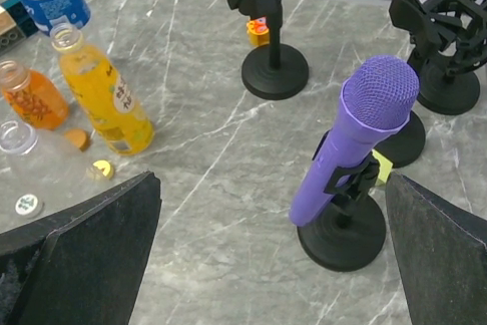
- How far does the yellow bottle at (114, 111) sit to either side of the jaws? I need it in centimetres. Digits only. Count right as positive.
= -20.9
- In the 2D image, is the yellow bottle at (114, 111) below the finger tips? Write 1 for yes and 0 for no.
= 0
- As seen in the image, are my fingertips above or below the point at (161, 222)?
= above
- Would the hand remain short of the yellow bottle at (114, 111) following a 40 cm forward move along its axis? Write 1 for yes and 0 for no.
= 0
